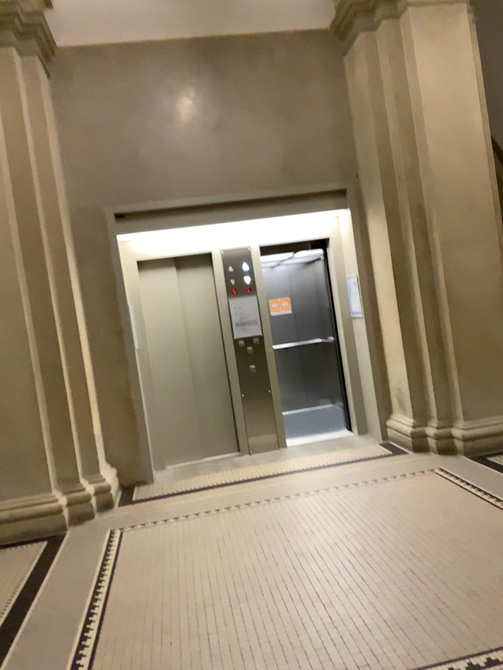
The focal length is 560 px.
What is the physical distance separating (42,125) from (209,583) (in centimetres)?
390

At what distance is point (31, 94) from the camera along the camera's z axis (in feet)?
15.5

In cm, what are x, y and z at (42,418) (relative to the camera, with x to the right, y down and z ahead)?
(-169, 74, 454)

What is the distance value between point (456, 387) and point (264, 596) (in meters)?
2.83

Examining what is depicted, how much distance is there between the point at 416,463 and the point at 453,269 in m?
1.72

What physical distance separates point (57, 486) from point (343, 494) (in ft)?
7.63

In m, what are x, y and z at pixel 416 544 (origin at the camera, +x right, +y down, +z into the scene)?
(0.97, 1.26, 3.25)

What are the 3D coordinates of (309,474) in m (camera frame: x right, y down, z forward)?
(0.51, 1.28, 4.88)

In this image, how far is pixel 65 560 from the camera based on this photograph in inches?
145

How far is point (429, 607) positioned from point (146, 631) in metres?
1.33

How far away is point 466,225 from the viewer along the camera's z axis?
493 centimetres

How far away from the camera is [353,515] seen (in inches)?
150

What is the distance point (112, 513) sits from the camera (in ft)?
14.6

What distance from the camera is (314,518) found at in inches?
152

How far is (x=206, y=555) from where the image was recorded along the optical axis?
11.5 ft

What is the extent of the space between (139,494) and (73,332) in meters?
1.53

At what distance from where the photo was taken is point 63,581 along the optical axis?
338cm

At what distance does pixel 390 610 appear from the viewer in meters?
2.60
